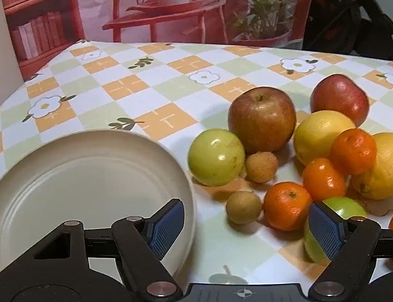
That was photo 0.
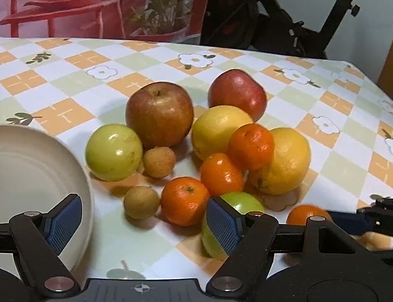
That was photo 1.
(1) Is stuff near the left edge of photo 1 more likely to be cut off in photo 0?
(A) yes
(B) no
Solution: B
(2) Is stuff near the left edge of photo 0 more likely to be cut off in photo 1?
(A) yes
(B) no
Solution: A
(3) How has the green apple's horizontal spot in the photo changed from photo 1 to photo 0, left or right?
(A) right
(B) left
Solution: A
